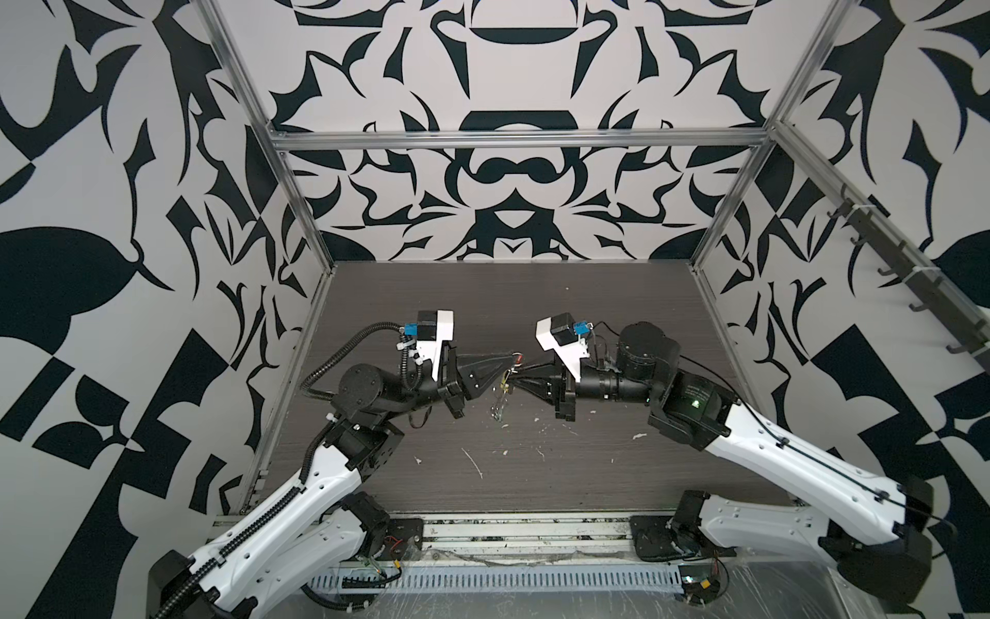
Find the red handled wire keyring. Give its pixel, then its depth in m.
(528, 426), 0.897 m
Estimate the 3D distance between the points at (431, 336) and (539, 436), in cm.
50.3
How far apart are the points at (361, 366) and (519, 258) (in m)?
0.84
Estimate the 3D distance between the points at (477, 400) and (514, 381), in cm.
5.9
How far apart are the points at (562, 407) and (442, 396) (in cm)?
15.8
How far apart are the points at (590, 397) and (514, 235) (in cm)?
73.8
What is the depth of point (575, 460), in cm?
85.2
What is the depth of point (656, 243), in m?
1.23
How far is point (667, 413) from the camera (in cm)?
48.1
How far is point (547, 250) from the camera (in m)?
1.23
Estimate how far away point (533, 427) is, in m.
0.90
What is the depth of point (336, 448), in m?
0.52
